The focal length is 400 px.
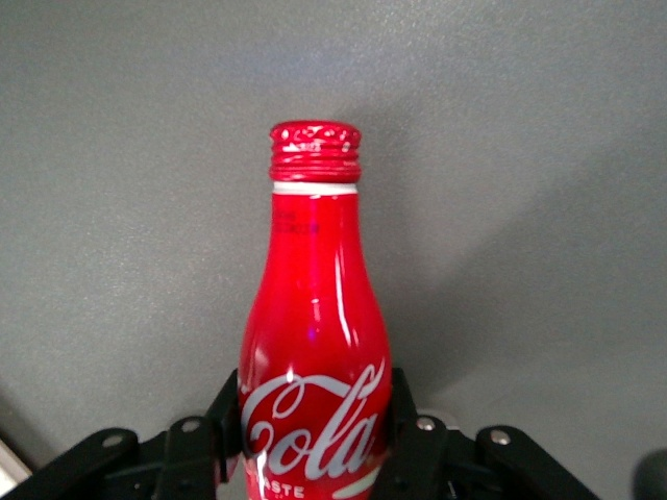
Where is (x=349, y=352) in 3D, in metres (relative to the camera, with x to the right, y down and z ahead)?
(0.003, 0.027, 0.105)

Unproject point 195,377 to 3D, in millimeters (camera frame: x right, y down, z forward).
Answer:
(-59, 52, 164)

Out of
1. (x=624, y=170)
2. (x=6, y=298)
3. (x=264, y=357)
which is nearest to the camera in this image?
(x=264, y=357)

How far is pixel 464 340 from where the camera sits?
15.3 centimetres

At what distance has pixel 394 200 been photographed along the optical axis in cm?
14.7

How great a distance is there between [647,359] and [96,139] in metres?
0.22

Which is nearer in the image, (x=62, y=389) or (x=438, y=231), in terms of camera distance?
(x=438, y=231)

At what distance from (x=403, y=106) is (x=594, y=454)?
0.15 metres

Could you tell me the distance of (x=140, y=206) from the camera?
15.5 cm

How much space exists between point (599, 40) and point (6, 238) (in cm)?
23.3

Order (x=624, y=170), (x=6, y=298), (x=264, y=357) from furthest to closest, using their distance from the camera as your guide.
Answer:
1. (x=6, y=298)
2. (x=624, y=170)
3. (x=264, y=357)

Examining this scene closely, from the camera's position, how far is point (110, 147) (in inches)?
5.98

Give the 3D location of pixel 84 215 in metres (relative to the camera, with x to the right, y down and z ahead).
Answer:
(-0.100, -0.014, 0.157)

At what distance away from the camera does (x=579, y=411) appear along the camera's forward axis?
0.15m

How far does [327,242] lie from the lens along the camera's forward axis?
0.349ft

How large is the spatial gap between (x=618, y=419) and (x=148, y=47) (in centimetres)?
22.5

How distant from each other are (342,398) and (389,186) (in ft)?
0.25

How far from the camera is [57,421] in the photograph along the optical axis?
173mm

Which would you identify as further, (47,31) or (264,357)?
(47,31)

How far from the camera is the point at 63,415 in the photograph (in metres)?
0.17

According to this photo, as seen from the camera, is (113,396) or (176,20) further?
(113,396)

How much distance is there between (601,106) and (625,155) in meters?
0.02

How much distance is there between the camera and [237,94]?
0.14m
